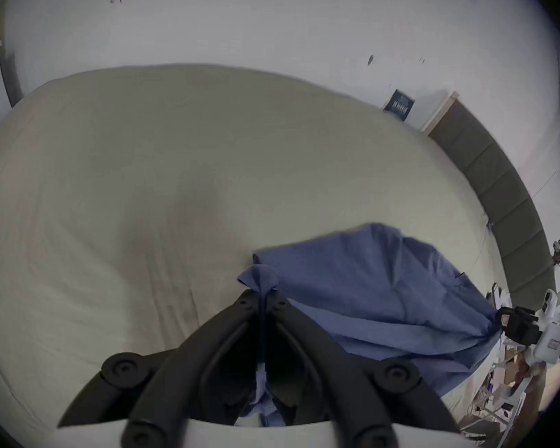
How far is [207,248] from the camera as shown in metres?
0.193

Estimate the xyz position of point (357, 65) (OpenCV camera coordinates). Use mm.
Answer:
(334, -637, 574)

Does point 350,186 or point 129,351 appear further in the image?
point 350,186

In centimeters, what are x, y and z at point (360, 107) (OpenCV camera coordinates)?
(30.9, -42.7, 59.8)

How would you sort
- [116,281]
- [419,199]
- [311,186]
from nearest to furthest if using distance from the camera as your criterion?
[116,281] < [311,186] < [419,199]

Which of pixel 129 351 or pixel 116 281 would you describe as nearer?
pixel 129 351

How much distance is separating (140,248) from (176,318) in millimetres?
82

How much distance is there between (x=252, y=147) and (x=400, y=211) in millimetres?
308

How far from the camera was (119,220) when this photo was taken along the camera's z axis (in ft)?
0.552

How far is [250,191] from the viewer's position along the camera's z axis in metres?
0.246

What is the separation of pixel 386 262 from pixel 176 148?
34.3 cm

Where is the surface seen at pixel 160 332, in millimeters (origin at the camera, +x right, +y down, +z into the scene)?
(-107, 103, 139)

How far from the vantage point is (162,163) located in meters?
0.223

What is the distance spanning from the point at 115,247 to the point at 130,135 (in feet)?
0.643

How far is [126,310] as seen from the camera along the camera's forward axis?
0.134 metres

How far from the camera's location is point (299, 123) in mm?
376

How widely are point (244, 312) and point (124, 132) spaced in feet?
1.105

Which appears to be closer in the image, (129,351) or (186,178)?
(129,351)

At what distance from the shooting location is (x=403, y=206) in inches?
13.99

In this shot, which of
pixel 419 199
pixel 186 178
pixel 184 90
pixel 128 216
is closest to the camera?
pixel 128 216

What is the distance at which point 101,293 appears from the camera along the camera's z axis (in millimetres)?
129

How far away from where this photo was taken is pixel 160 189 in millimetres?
204

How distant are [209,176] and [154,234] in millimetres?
103
